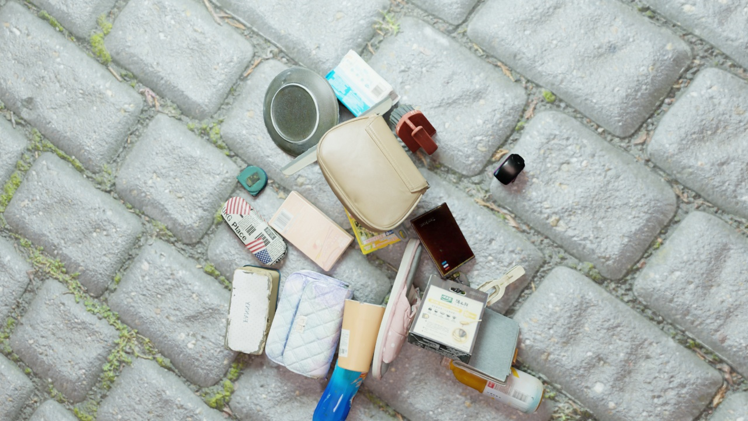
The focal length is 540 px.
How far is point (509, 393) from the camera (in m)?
0.965
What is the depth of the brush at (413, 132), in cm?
97.7
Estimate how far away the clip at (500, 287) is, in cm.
99.6
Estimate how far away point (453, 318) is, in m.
0.935
